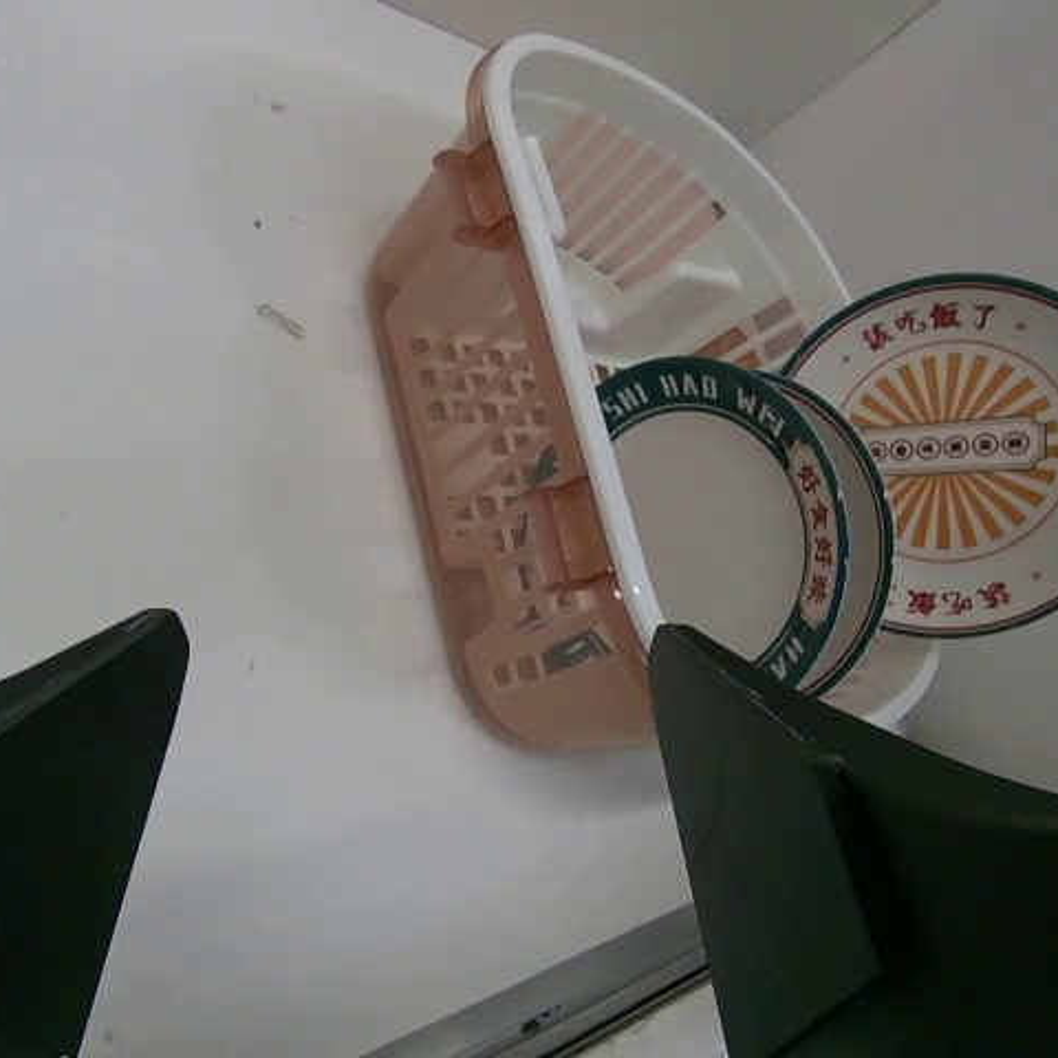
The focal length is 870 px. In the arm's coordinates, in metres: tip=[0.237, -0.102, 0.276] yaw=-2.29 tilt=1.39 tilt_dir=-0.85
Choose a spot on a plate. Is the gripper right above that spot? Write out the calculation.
Plate: at (979, 384)
Spot straight below the gripper: (39, 816)
Error right in the picture ≈ 0.377 m
Error up in the picture ≈ 0.232 m
Picture right, in the arm's axes = (cos(yaw), sin(yaw)) = (cos(-2.29), sin(-2.29)) = (-0.659, -0.752)
Picture up, in the arm's axes = (-sin(yaw), cos(yaw)) = (0.752, -0.659)
Move = error right × picture right + error up × picture up = 0.377 × (-0.659, -0.752) + 0.232 × (0.752, -0.659) = (-0.074, -0.436) m
New position = tip + move = (0.237, -0.102) + (-0.074, -0.436) = (0.163, -0.538) m
Length of the move = √((-0.074)² + (-0.436)²) = 0.442 m
Lined up (within 0.02 m)? 0.442 ≥ 0.02, so no
